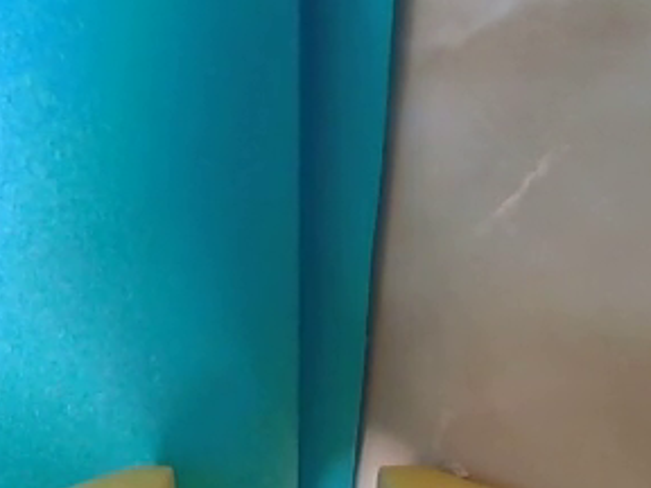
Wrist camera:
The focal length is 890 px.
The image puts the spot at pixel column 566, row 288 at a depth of 0.075 meters.
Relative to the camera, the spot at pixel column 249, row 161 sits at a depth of 0.090 meters.
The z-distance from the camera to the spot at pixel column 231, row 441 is 0.101 meters.
